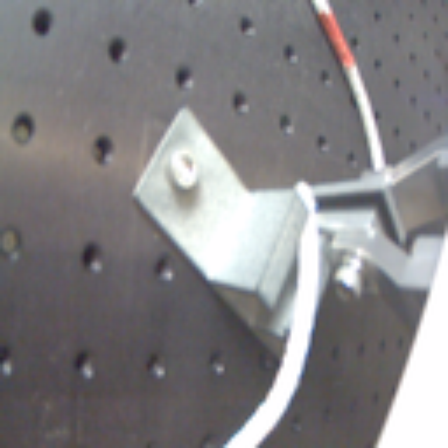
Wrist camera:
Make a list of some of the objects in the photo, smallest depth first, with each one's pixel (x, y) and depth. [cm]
- white cable: [271, 411], 10.6 cm
- metal screw: [183, 166], 11.4 cm
- silver metal bracket: [243, 243], 11.8 cm
- red and white cable: [341, 47], 16.6 cm
- white cable: [376, 148], 18.4 cm

